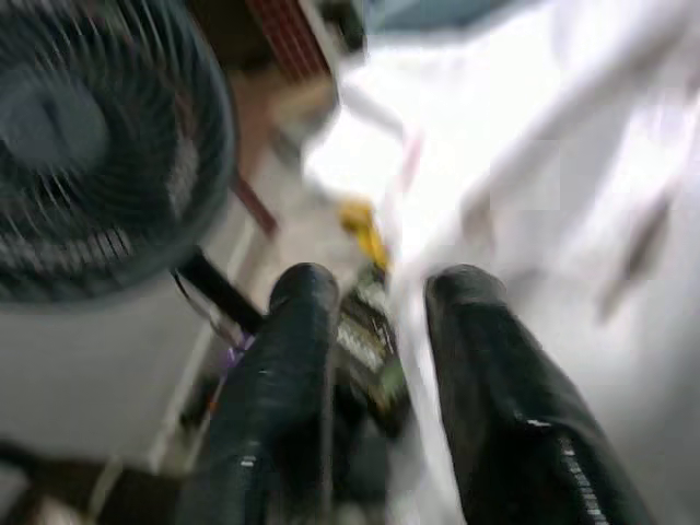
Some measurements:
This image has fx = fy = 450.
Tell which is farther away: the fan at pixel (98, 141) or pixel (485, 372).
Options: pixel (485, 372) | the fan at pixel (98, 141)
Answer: the fan at pixel (98, 141)
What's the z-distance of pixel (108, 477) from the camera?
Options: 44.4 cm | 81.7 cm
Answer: 44.4 cm
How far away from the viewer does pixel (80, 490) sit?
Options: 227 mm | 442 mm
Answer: 442 mm
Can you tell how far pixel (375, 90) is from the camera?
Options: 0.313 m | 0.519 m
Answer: 0.313 m
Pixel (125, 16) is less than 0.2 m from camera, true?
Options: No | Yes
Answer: No
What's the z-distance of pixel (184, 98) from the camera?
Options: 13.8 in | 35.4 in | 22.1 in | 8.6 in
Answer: 13.8 in
